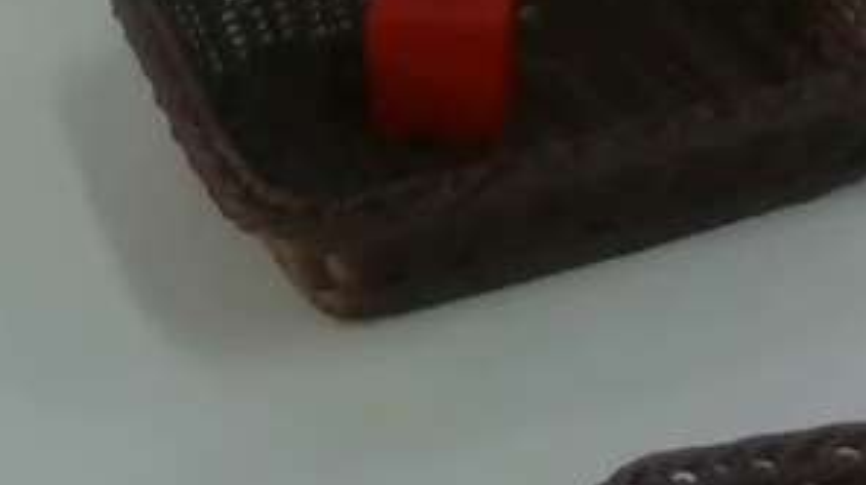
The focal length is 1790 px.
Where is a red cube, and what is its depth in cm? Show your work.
Location: (446, 4)
Opposite edges: (366, 42), (512, 47)
Size in the image = √((512 - 366)² + (47 - 42)²) = 146 px
Real size ≈ 5.1 cm
Depth = focal length · real size / size in the image = 1790 · 5.1 / 146 = 62.5 cm
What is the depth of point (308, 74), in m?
0.700
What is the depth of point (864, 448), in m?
0.487
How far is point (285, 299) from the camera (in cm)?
63.6
